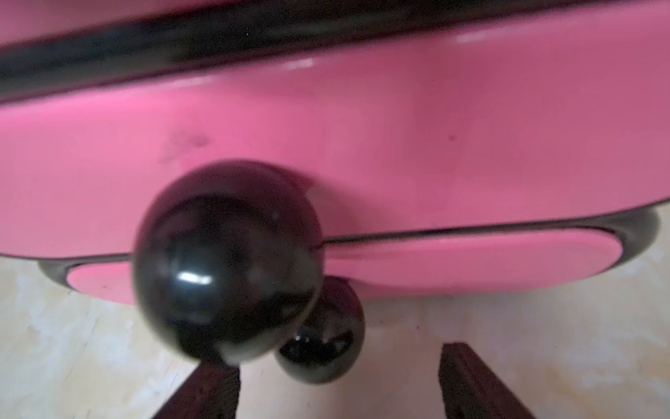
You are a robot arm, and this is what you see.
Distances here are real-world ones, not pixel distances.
Between point (512, 59) and point (73, 138), what's the distance?
Answer: Looks like 69 mm.
I want to know how far point (92, 300) is from the camera.
Answer: Approximately 178 mm.
Where along the depth axis is point (81, 401), counting from the camera?
Answer: I'd say 155 mm.
Is point (61, 216) farther from the camera than point (10, 312)?
Answer: No
Depth reading at point (73, 138)?
Answer: Point (73, 138) sits about 55 mm away.
Tell me if point (392, 305) is farther away than point (512, 59).
Answer: Yes
